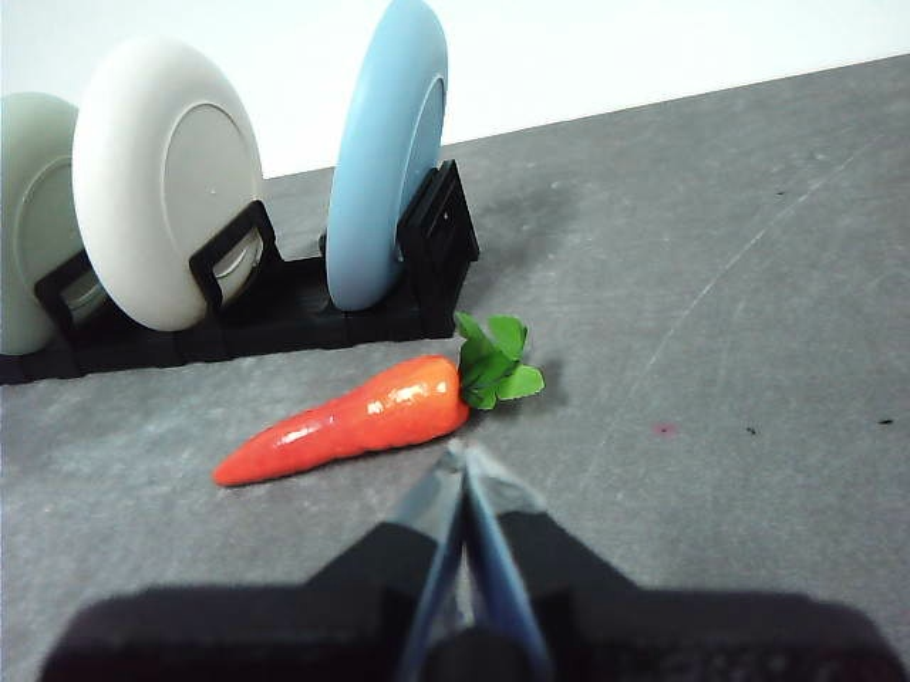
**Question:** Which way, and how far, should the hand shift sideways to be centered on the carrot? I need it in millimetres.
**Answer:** Left by 58 mm

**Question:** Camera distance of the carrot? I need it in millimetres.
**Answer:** About 321 mm

